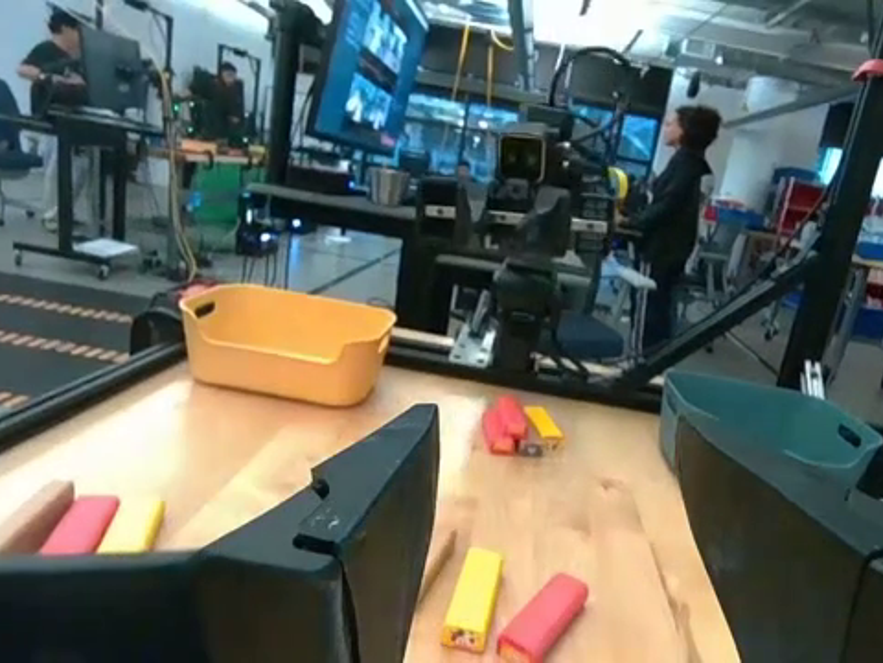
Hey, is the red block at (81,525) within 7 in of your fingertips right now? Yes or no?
No.
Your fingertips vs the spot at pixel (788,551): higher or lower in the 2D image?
Higher.
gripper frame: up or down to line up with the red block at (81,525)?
Down.
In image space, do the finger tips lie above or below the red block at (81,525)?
Above.
